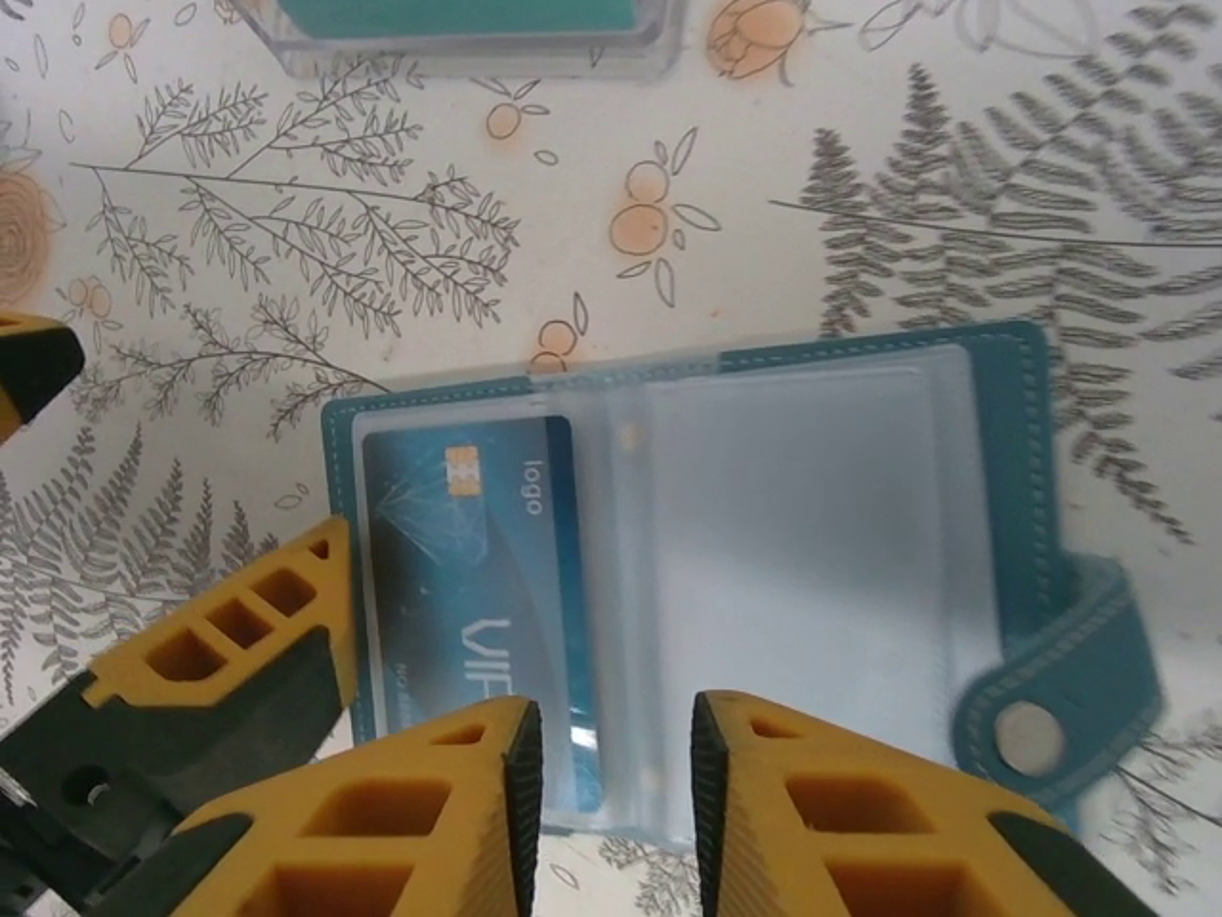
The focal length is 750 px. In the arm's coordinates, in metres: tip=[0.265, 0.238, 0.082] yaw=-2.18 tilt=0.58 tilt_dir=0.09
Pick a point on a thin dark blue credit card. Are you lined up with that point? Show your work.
Thin dark blue credit card: at (472, 539)
Where the gripper would land: (741, 617)
Offset right in the image ~ -0.059 m
Offset up in the image ~ 0.014 m
Image right, in the arm's axes = (cos(yaw), sin(yaw)) = (cos(-2.18), sin(-2.18)) = (-0.572, -0.820)
Image up, in the arm's axes = (-sin(yaw), cos(yaw)) = (0.820, -0.572)
Move = offset right * image right + offset up * image up = -0.059 * (-0.572, -0.820) + 0.014 * (0.820, -0.572) = (0.045, 0.040) m
New position = tip + move = (0.265, 0.238) + (0.045, 0.040) = (0.310, 0.278) m
Length of the move = sqrt(0.045**2 + 0.040**2) = 0.060 m
Lined up (within 0.02 m)? 0.060 >= 0.02, so no
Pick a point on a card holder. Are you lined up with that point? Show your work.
Card holder: at (816, 526)
Where the gripper would land: (741, 617)
Offset right in the image ~ 0.015 m
Offset up in the image ~ 0.019 m
Image right, in the arm's axes = (cos(yaw), sin(yaw)) = (cos(-2.18), sin(-2.18)) = (-0.572, -0.820)
Image up, in the arm's axes = (-sin(yaw), cos(yaw)) = (0.820, -0.572)
Move = offset right * image right + offset up * image up = 0.015 * (-0.572, -0.820) + 0.019 * (0.820, -0.572) = (0.007, -0.023) m
New position = tip + move = (0.265, 0.238) + (0.007, -0.023) = (0.272, 0.215) m
Length of the move = sqrt(0.007**2 + (-0.023)**2) = 0.024 m
Lined up (within 0.02 m)? 0.024 >= 0.02, so no
